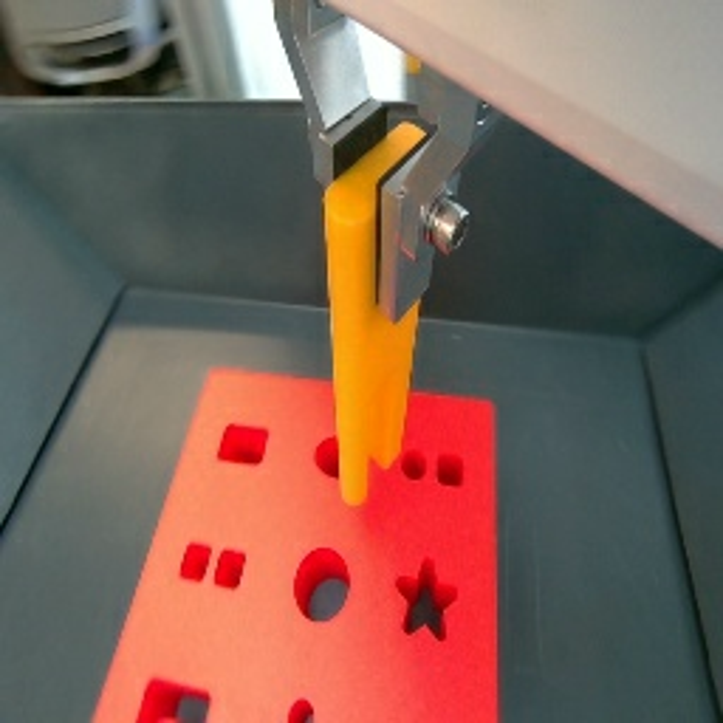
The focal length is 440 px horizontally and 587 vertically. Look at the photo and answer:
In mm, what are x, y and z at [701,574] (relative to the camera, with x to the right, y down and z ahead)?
(235, 108, 294)

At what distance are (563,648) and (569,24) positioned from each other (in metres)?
0.313

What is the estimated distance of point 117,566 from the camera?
34.3cm

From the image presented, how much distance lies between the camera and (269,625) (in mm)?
267

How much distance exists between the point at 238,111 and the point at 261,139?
0.023 m

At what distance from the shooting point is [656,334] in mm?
391

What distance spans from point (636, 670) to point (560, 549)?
6.8 cm

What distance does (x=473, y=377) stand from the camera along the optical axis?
0.398 m

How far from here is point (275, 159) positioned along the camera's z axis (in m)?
0.372

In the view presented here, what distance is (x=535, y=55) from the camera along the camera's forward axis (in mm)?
65

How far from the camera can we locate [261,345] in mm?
434

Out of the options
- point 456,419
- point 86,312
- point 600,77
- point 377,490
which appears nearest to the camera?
point 600,77

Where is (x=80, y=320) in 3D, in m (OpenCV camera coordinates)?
(-0.277, -0.031, 0.443)

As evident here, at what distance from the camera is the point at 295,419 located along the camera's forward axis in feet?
1.098

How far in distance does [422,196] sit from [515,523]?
27.5cm

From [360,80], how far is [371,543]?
0.220 metres

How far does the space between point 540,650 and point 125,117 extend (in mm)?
441

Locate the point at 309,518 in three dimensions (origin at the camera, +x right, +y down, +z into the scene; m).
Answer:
(-0.030, 0.079, 0.297)

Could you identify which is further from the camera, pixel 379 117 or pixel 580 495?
pixel 580 495

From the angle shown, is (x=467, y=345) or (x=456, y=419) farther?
(x=467, y=345)

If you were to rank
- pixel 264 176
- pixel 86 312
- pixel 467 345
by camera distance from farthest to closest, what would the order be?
pixel 86 312
pixel 467 345
pixel 264 176

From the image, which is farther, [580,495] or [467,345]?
[467,345]

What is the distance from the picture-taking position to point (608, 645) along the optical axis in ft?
0.952
